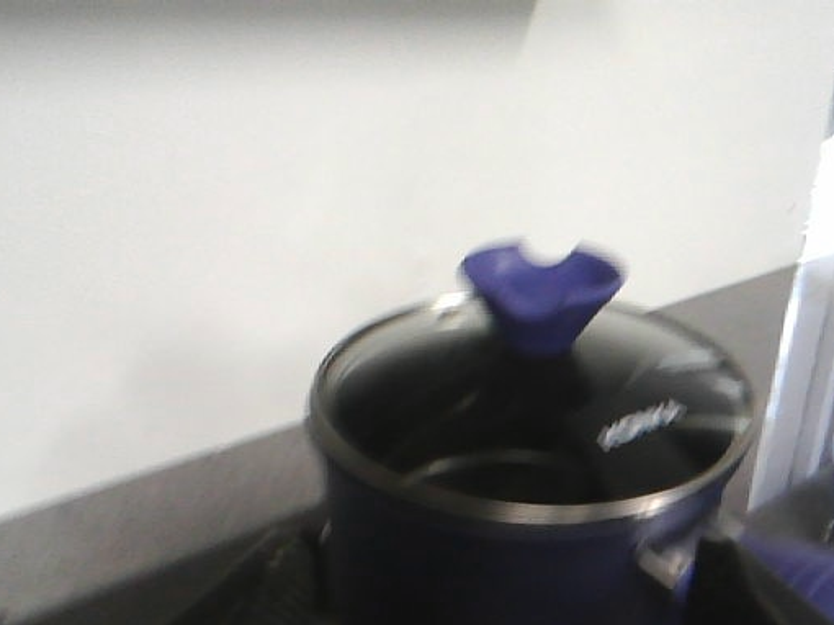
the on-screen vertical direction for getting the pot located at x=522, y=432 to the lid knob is up
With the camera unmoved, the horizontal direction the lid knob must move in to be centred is left.
